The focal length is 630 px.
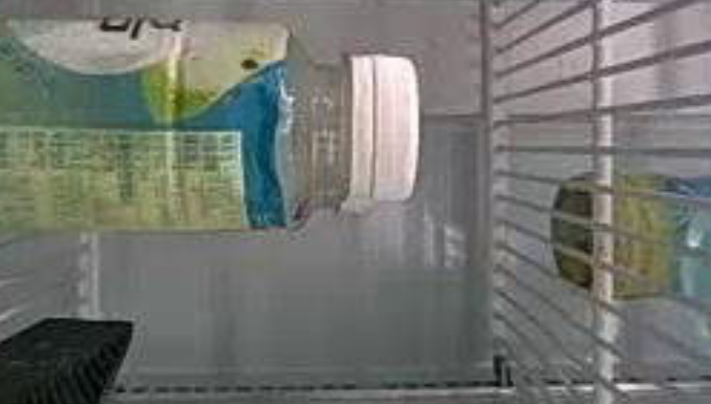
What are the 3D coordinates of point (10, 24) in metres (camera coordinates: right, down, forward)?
(-0.086, -0.044, 0.151)

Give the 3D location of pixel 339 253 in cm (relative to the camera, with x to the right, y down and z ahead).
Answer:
(-1.2, 3.6, 45.5)

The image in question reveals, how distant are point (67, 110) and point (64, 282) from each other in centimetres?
31.4

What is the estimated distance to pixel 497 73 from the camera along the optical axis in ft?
1.41

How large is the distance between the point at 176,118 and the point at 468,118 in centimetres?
32.8

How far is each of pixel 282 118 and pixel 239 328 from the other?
0.33m

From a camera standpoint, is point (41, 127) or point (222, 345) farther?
point (222, 345)

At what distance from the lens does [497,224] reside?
43.6 centimetres

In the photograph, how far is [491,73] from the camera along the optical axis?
0.43 m

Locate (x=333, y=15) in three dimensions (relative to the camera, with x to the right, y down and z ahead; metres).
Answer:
(-0.015, -0.132, 0.432)

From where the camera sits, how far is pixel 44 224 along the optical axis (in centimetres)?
16.1

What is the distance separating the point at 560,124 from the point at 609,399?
0.23 m

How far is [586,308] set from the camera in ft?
1.53

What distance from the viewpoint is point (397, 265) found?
0.46 m

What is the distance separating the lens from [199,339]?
451 mm

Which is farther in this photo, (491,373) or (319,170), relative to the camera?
(491,373)

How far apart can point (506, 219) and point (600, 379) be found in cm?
16.7

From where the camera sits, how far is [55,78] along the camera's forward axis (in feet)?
0.48

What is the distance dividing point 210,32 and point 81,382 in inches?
3.70

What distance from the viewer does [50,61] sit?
147 millimetres

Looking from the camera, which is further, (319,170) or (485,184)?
(485,184)
